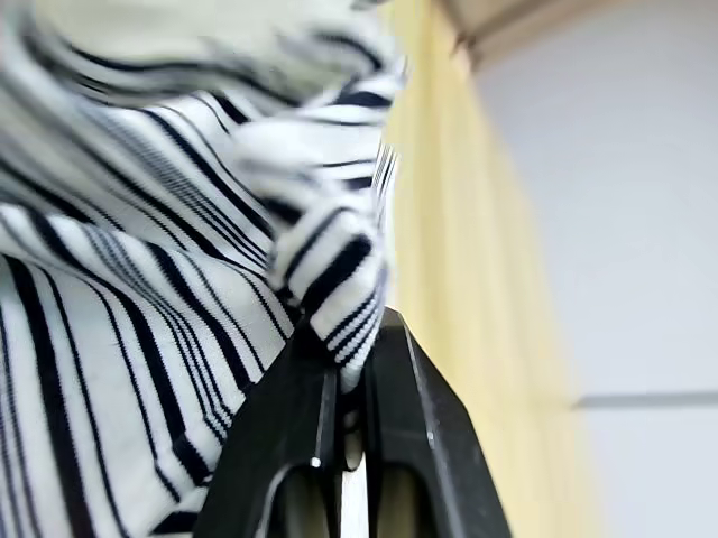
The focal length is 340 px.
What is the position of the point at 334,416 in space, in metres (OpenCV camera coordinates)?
(-0.004, 0.021, 0.057)

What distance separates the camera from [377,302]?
2.46 inches

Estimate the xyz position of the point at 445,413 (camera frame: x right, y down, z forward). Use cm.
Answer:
(1.5, 2.1, 5.8)

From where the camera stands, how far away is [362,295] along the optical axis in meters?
0.061

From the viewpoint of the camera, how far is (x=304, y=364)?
6.1 centimetres

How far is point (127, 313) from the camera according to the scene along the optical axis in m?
0.094

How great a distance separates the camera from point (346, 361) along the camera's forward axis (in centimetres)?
6.2

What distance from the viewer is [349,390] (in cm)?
6.4

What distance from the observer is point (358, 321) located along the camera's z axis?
0.062m

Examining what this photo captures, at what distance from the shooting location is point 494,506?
5.0 centimetres

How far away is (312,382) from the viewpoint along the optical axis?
0.058 m

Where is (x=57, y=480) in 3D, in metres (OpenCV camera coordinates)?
(-0.081, 0.052, 0.091)
